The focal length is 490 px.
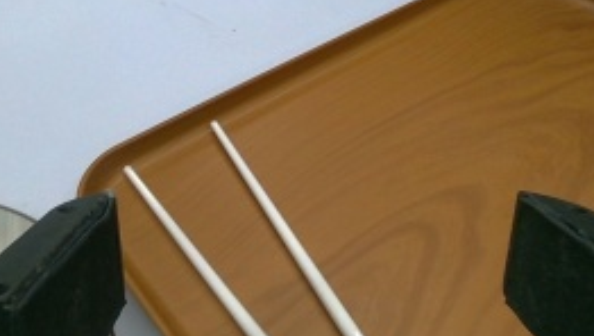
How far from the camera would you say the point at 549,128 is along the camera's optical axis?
27.3 cm

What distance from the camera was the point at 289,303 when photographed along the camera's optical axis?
0.627 ft

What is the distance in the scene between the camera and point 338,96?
28.2 centimetres

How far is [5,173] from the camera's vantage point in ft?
0.755

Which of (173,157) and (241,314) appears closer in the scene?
(241,314)

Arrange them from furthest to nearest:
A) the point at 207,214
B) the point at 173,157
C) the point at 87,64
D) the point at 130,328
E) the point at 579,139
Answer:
the point at 87,64, the point at 579,139, the point at 173,157, the point at 207,214, the point at 130,328

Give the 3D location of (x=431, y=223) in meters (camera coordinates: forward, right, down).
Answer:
(0.223, 0.060, 0.025)

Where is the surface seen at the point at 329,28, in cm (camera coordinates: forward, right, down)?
(33.7, 2.1, -9.3)

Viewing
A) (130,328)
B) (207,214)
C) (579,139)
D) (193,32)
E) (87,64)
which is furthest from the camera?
(193,32)

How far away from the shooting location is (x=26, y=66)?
291 millimetres

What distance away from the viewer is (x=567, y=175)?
25.0cm

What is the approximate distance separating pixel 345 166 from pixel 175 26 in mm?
165

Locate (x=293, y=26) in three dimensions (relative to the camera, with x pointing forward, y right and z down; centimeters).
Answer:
(33.6, -0.3, -9.5)

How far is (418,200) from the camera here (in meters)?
0.232

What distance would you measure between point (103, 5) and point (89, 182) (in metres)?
0.181

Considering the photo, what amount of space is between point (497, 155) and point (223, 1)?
21.5cm

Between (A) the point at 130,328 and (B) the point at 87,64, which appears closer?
(A) the point at 130,328

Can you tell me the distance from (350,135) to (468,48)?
0.117m

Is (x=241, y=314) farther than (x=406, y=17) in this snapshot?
No

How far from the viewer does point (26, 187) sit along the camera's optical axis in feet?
0.739

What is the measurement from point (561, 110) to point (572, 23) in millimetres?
101

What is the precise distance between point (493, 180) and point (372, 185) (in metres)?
0.059

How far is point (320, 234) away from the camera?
21.5 centimetres
